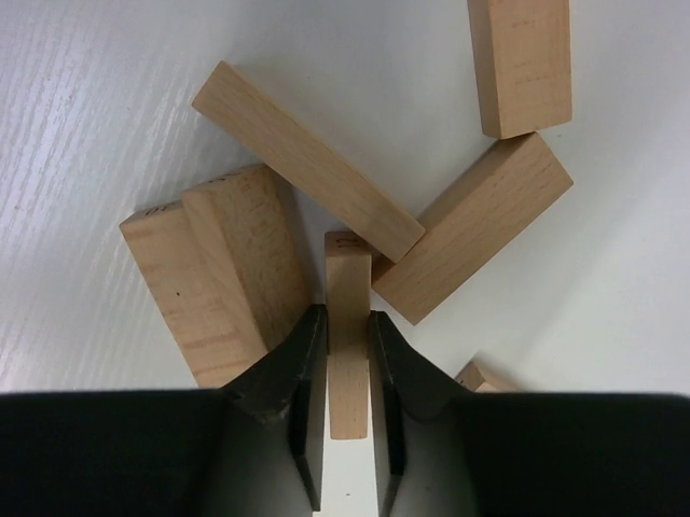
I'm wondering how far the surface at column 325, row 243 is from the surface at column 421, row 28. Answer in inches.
2.9

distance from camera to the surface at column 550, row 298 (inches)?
6.9

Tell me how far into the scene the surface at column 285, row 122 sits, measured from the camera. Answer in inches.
4.5

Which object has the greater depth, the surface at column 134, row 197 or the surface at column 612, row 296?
surface at column 612, row 296

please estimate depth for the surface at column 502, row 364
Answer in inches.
7.3

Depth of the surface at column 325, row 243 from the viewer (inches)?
5.5

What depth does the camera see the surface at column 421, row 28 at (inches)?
5.1

